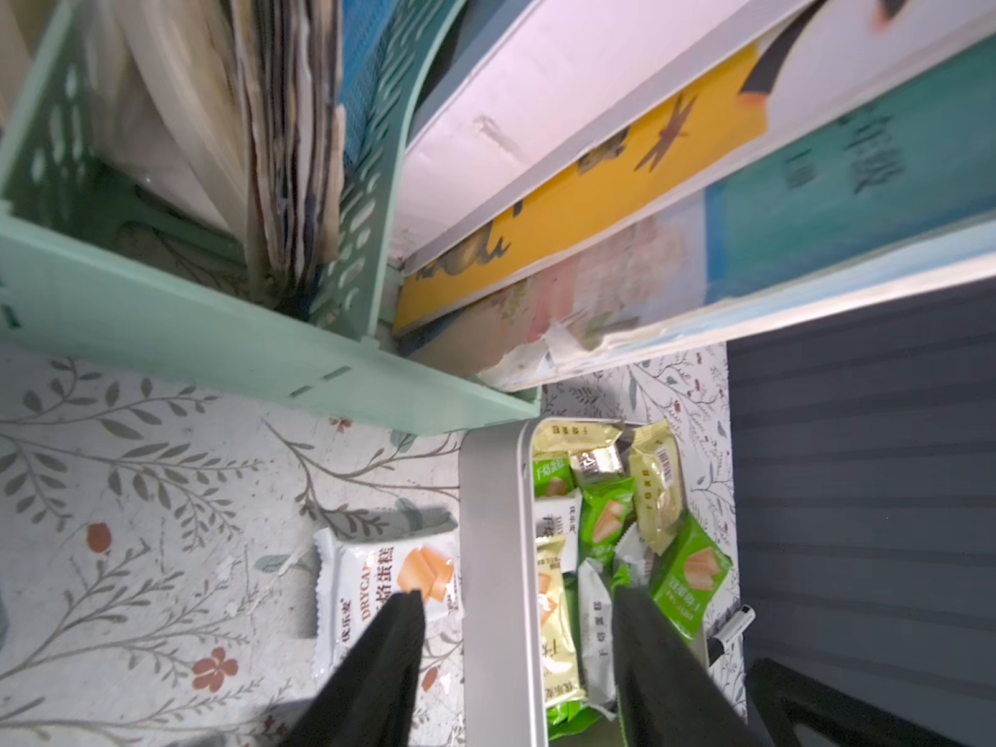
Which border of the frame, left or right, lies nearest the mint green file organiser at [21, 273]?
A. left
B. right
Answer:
A.
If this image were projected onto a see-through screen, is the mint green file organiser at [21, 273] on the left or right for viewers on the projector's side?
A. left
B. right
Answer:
A.
